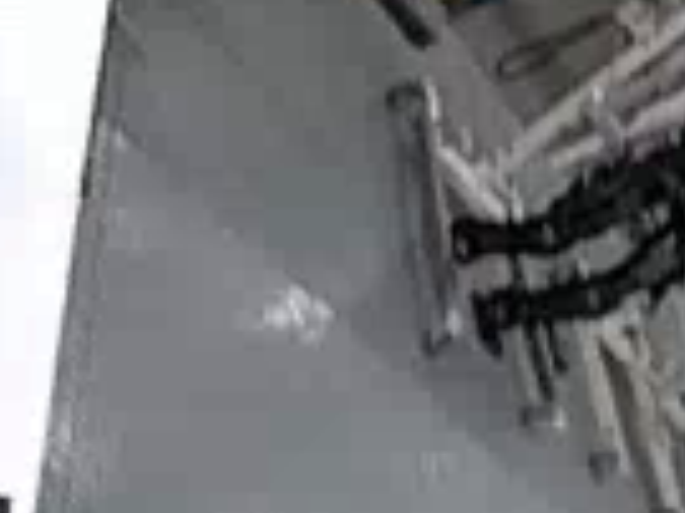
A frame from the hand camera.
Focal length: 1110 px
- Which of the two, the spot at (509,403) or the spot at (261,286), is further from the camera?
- the spot at (509,403)
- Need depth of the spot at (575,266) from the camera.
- ~4.11 m
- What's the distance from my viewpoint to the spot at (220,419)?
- ~2.13 m
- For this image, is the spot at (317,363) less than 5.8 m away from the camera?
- yes
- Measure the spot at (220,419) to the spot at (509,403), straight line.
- ~1.58 m
